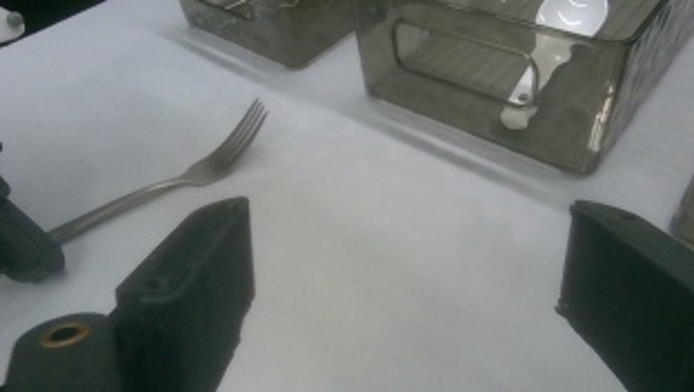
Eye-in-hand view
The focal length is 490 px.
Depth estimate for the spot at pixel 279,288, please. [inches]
About 8.9 inches
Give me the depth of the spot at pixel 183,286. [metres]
About 0.068 metres
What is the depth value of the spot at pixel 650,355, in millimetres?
About 74 millimetres
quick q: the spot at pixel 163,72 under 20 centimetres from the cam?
No
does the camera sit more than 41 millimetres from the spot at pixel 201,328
Yes
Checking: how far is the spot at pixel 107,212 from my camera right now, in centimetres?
About 27.5 centimetres
